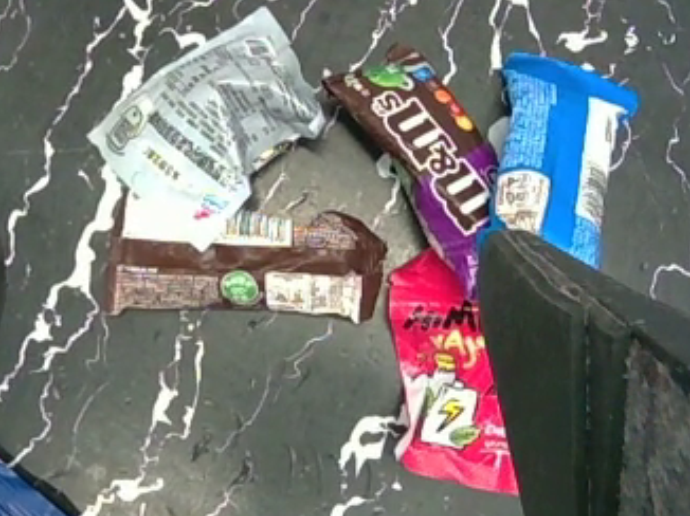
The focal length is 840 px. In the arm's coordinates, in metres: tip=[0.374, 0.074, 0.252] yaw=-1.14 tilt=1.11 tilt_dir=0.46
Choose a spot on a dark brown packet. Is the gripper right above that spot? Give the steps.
Dark brown packet: pixel (335, 248)
Where the gripper would land: (286, 301)
Error right in the picture ≈ 0.020 m
Error up in the picture ≈ 0.020 m
Picture right, in the arm's axes = (cos(yaw), sin(yaw)) = (cos(-1.14), sin(-1.14)) = (0.418, -0.909)
Picture up, in the arm's axes = (-sin(yaw), cos(yaw)) = (0.909, 0.418)
Move = error right × picture right + error up × picture up = 0.020 × (0.418, -0.909) + 0.020 × (0.909, 0.418) = (0.027, -0.010) m
Target = tip + move = (0.374, 0.074) + (0.027, -0.010) = (0.401, 0.064) m
Distance to move = √(0.027² + (-0.010)²) = 0.029 m
Lined up (within 0.02 m)? 0.029 ≥ 0.02, so no
